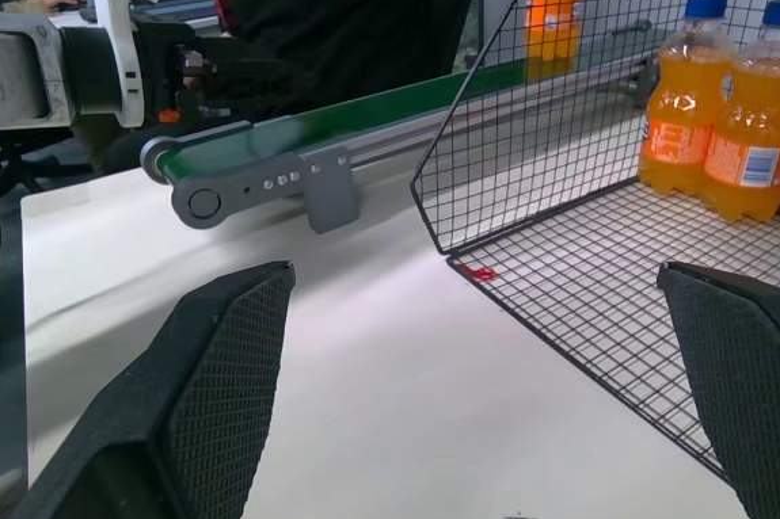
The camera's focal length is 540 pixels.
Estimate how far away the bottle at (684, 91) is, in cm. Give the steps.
True size ≈ 5.0 cm
Edges: (659, 86), (724, 101)
Apparent size = √((724 - 659)² + (101 - 86)²) = 67 px
Distance from the camera = focal length × true size / apparent size = 540 × 5.0 / 67 = 40.3 cm
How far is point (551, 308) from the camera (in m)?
0.34
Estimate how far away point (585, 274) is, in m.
0.37
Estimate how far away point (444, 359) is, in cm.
31.1
